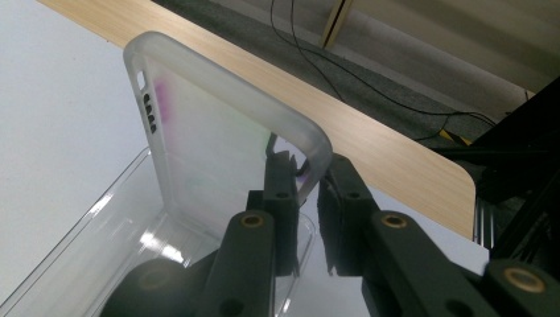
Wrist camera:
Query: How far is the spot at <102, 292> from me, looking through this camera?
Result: roughly 172 millimetres
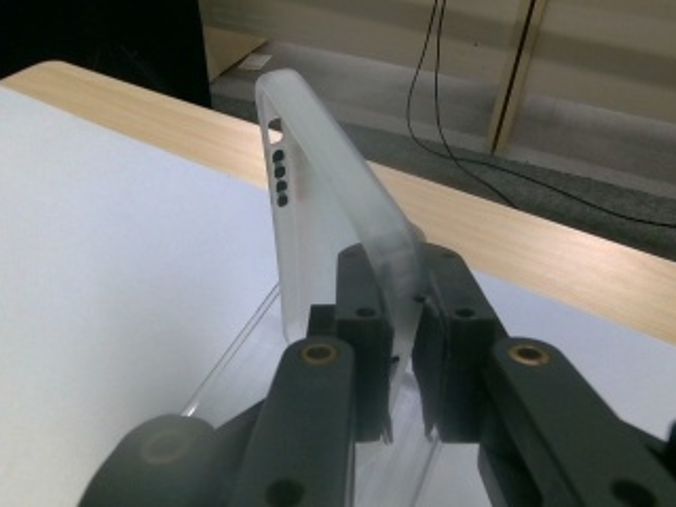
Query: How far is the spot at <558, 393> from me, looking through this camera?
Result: roughly 60 millimetres
